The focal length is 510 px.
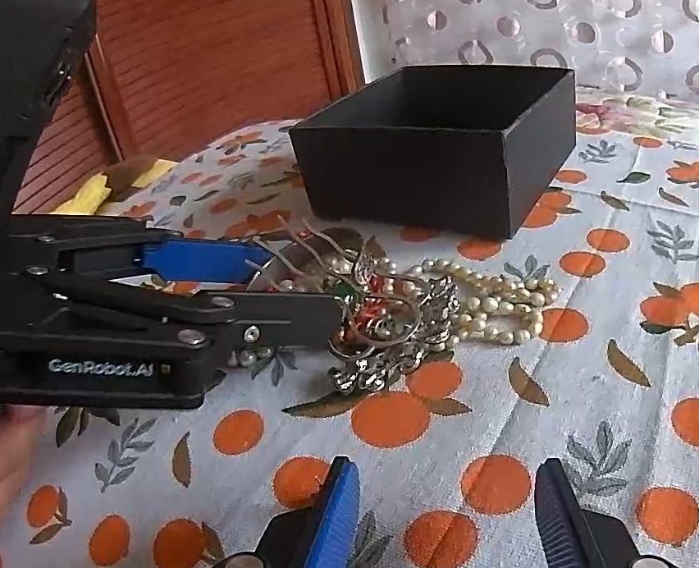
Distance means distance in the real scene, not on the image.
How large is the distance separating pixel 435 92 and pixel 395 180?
0.400 feet

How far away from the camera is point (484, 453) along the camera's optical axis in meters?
0.146

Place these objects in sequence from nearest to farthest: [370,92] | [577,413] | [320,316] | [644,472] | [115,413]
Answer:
[644,472] → [577,413] → [320,316] → [115,413] → [370,92]

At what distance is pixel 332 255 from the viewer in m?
0.237

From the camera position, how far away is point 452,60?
211.4 centimetres

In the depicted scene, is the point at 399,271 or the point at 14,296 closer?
the point at 14,296

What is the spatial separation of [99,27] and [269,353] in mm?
906

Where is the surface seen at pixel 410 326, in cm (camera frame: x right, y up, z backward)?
(2.3, -1.6, -18.6)

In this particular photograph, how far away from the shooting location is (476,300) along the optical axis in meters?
0.193

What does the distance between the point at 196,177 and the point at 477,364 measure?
339 mm

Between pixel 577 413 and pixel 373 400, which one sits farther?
pixel 373 400

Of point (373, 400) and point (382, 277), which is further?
point (382, 277)

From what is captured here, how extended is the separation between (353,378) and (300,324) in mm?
29

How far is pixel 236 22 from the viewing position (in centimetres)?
107.3

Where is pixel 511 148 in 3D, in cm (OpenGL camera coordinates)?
(6.9, 6.1, -20.9)

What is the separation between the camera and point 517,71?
295 millimetres

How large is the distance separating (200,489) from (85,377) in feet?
0.236

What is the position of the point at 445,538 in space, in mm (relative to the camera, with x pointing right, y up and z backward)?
(25, -71, -127)

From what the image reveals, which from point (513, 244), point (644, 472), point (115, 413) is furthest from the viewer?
point (513, 244)

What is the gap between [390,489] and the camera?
0.475 ft

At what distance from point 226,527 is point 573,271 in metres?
0.173

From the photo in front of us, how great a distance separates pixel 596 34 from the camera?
5.552 ft

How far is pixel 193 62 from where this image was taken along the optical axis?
3.295 feet
